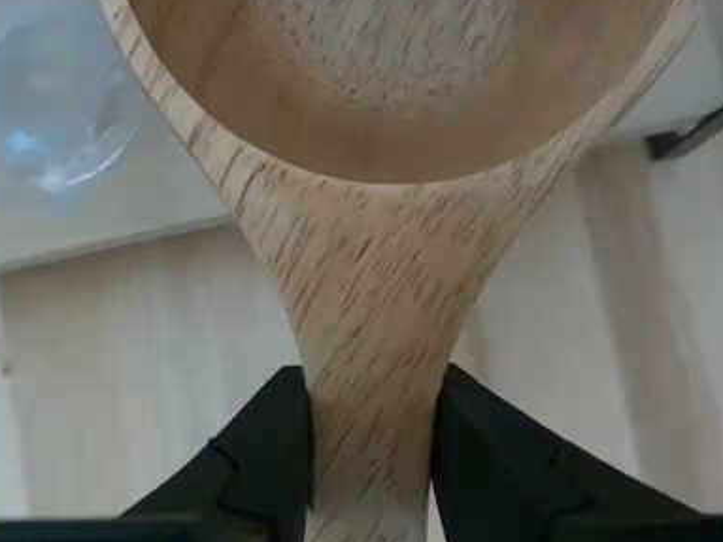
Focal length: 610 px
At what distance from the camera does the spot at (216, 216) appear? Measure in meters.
0.200 meters.
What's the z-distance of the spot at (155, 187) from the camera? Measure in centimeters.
20.3 centimeters.
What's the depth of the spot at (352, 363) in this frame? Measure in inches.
4.0 inches.
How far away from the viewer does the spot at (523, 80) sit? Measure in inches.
4.4 inches.
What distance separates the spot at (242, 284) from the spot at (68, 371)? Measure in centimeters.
8.4 centimeters.
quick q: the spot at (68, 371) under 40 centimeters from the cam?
Yes.
